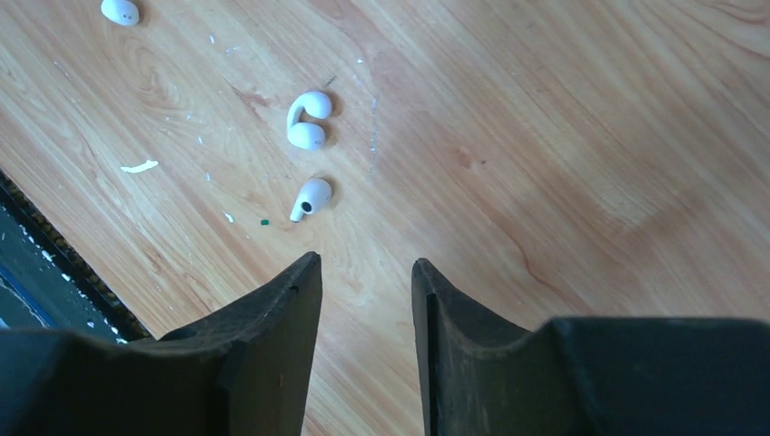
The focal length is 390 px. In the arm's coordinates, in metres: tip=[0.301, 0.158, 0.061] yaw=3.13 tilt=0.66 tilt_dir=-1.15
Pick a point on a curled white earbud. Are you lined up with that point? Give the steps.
Curled white earbud: at (306, 135)
Going straight down, the gripper lands at: (400, 226)
Gap right in the picture ≈ -0.042 m
Gap up in the picture ≈ 0.044 m
Picture right, in the arm's axes = (cos(yaw), sin(yaw)) = (cos(3.13), sin(3.13)) = (-1.000, 0.012)
Picture up, in the arm's axes = (-sin(yaw), cos(yaw)) = (-0.012, -1.000)
Move = gap right * picture right + gap up * picture up = -0.042 * (-1.000, 0.012) + 0.044 * (-0.012, -1.000) = (0.041, -0.045) m
New position = tip + move = (0.301, 0.158) + (0.041, -0.045) = (0.342, 0.113) m
Distance to move = sqrt(0.041^2 + (-0.045)^2) = 0.061 m
Lined up (within 0.02 m)? 0.061 >= 0.02, so no
